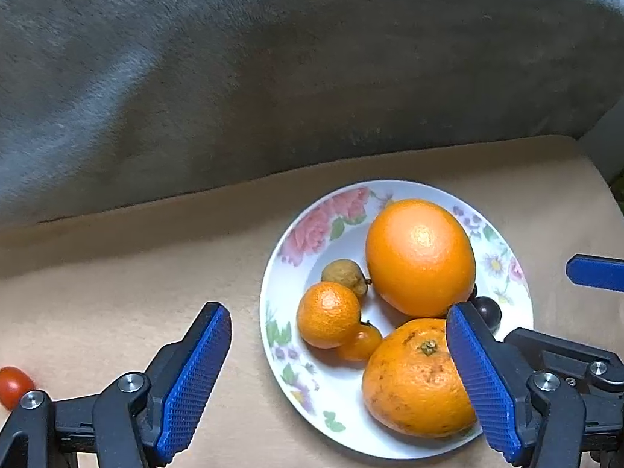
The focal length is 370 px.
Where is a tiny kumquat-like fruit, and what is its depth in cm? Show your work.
Position in the image: (362, 344)
Edges: (346, 361), (376, 328)
Size in the image = sqrt((376 - 346)^2 + (361 - 328)^2) = 45 px
True size: about 2.5 cm
Depth = focal length * true size / size in the image = 370 * 2.5 / 45 = 20.6 cm
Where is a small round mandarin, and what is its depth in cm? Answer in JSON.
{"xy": [328, 313], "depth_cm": 18.6}
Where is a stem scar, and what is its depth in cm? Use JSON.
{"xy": [430, 347], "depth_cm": 17.4}
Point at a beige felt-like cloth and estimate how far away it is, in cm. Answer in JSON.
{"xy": [105, 268], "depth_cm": 20.9}
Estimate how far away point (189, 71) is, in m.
0.153
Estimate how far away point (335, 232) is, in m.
0.234
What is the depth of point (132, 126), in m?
0.164
